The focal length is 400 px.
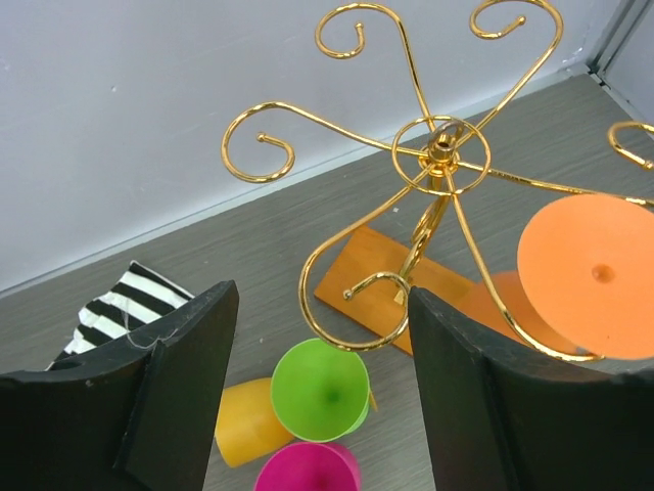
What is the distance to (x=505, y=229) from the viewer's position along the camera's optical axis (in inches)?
21.58

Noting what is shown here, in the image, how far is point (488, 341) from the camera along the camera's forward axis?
0.302 ft

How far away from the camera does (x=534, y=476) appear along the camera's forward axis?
65mm

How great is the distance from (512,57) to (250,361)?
22.98 inches

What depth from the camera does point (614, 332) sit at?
0.164 metres

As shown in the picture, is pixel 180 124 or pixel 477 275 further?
pixel 477 275

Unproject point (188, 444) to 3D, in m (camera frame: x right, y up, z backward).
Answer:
(-0.034, -0.049, -0.098)

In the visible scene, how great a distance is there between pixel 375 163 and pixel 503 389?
571 mm

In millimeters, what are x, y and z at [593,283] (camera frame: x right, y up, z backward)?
(115, -16, -172)

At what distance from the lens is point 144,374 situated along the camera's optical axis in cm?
7.4

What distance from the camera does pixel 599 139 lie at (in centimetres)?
59.1

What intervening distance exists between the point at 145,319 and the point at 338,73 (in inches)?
16.31

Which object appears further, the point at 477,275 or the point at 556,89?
the point at 556,89

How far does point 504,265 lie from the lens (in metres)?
0.527

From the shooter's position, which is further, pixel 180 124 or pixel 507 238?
pixel 507 238

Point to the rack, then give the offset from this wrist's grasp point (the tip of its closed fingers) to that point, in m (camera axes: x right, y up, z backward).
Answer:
(445, 153), offset (0.068, 0.069, -0.073)

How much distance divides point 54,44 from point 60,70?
26 millimetres

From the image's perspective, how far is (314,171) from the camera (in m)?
0.624
